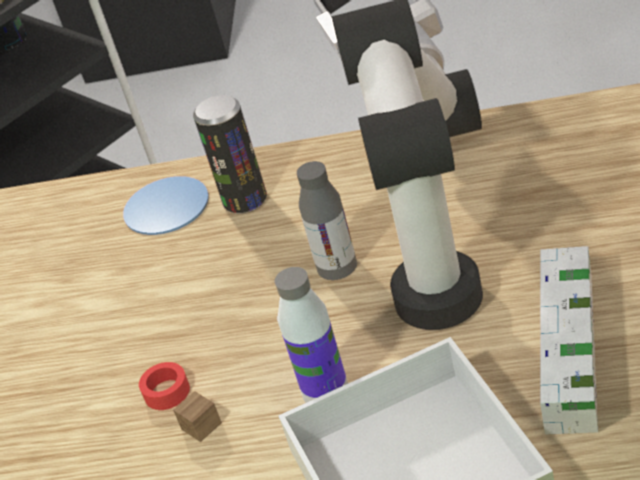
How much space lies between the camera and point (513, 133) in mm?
1462

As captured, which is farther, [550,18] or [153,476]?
[550,18]

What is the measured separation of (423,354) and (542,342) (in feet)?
0.353

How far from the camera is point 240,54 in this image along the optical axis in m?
3.154

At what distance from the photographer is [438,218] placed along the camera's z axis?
118.2 cm

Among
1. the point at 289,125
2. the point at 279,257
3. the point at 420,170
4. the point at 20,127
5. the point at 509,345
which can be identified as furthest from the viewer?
the point at 289,125

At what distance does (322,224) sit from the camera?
128.5 centimetres

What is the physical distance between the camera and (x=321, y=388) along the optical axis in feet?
3.872

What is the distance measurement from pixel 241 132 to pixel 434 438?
1.420ft

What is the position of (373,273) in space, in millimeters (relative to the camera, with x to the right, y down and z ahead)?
(56, 35, 1329)

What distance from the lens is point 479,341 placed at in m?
1.221

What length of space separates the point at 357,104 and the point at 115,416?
1719mm

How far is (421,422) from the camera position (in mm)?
1155

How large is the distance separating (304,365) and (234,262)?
25.9 centimetres

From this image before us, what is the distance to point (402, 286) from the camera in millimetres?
1252

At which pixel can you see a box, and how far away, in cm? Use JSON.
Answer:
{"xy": [567, 342], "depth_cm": 113.8}

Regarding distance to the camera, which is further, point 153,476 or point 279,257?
point 279,257

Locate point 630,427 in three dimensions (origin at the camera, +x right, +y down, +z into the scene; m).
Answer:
(0.269, 0.163, 1.104)
